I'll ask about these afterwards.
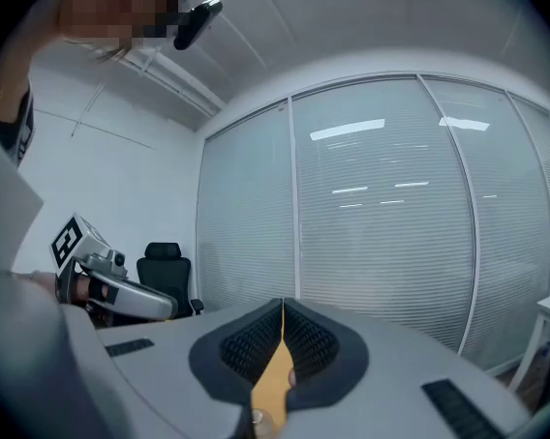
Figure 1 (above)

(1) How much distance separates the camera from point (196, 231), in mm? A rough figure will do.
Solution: 1438 mm
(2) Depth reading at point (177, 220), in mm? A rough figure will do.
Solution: 1470 mm
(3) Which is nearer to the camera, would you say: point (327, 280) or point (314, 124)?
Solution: point (327, 280)
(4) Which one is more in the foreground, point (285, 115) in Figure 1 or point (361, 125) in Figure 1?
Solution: point (361, 125) in Figure 1
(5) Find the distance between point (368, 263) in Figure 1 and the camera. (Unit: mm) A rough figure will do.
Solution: 702 mm
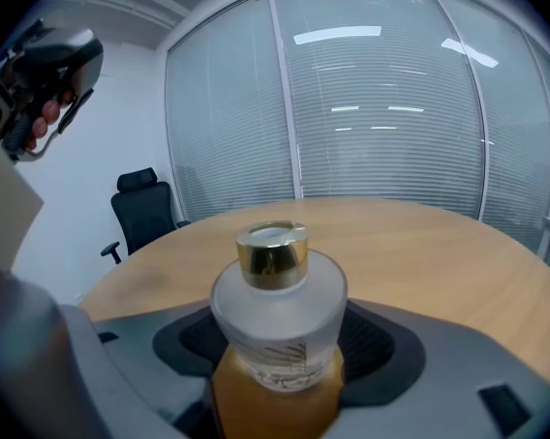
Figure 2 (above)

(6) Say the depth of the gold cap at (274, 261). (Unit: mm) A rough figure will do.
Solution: 55 mm
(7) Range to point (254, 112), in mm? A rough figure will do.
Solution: 744 mm
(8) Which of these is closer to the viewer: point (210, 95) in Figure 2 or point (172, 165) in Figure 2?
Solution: point (210, 95) in Figure 2
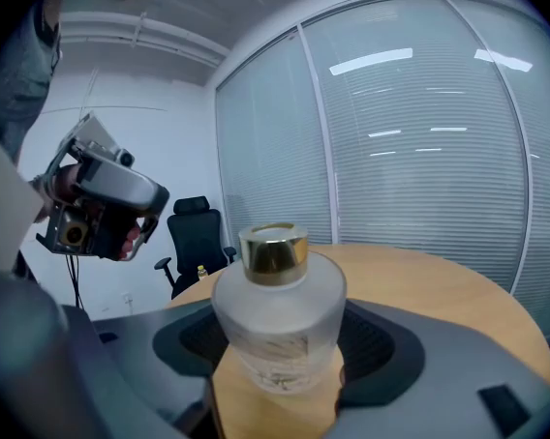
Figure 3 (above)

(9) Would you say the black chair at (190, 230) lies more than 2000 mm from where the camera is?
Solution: no
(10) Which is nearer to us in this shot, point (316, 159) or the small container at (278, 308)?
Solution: the small container at (278, 308)
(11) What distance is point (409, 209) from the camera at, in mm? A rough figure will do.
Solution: 542 mm
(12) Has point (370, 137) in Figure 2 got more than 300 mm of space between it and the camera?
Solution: yes
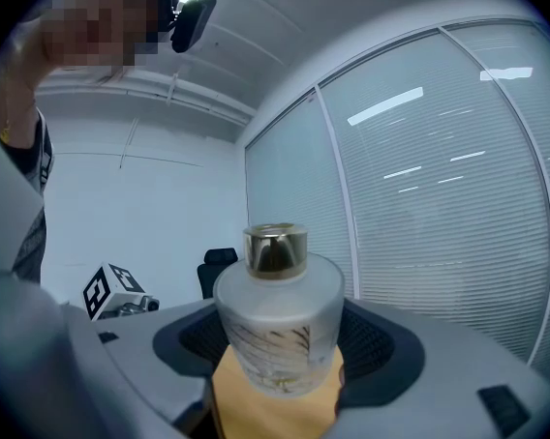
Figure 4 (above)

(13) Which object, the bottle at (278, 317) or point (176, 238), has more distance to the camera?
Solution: point (176, 238)
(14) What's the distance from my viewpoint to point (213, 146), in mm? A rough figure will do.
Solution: 1782 mm
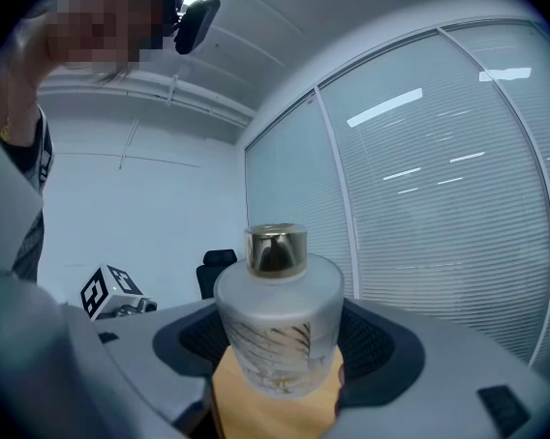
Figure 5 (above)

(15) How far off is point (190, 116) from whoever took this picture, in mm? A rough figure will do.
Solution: 1650 mm
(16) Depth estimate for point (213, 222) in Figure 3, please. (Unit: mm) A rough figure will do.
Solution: 1416 mm
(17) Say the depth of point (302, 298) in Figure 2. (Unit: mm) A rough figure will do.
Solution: 59 mm
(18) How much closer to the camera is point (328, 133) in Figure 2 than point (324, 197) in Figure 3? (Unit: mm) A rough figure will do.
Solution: 171 mm
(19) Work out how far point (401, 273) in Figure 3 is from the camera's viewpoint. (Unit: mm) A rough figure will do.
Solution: 360 mm
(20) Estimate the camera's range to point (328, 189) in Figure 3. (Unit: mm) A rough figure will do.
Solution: 793 mm
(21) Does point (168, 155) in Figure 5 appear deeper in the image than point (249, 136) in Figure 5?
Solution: no
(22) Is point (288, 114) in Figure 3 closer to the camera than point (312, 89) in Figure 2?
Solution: no
